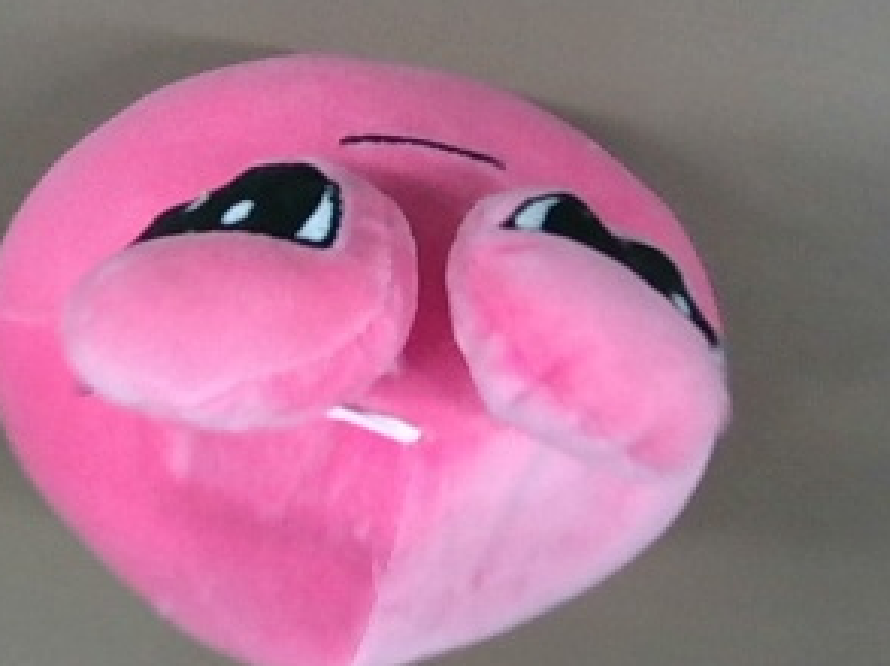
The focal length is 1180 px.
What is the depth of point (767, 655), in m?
0.420
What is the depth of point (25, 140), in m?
0.344
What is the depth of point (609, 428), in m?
0.188
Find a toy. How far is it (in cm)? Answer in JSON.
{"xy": [358, 361], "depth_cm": 18.4}
